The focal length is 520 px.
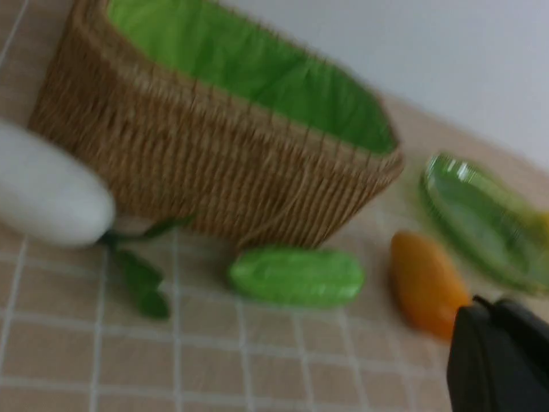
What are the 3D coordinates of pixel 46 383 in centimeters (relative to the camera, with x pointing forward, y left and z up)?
(29.5, 12.8, -10.0)

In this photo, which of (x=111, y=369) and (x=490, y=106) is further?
(x=490, y=106)

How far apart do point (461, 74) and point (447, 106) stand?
6.5 cm

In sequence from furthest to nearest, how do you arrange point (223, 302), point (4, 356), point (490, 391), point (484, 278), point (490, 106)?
point (490, 106) > point (484, 278) > point (223, 302) > point (4, 356) > point (490, 391)

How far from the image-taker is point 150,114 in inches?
12.89

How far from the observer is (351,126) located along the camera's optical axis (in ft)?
1.58

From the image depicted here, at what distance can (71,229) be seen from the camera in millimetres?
334

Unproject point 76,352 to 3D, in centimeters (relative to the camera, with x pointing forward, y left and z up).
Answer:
(31.8, 12.0, -8.9)

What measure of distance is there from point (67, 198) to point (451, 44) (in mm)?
670

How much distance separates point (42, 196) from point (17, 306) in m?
0.07

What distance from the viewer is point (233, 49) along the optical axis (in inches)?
17.79

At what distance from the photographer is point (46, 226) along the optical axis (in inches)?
13.05

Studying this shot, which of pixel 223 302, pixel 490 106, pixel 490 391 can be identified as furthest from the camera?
pixel 490 106

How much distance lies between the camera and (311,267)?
0.42m

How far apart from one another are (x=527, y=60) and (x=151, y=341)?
76.6 centimetres

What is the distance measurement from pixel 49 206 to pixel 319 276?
206mm

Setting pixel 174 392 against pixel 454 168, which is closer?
pixel 174 392

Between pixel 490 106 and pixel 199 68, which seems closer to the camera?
pixel 199 68

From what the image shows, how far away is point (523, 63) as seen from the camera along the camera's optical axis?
2.749ft

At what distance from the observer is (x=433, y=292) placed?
0.47 metres

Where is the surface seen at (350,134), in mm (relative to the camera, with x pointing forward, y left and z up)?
(482, -71, 67)

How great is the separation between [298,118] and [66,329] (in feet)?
0.88

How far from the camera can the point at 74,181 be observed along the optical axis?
0.34 metres
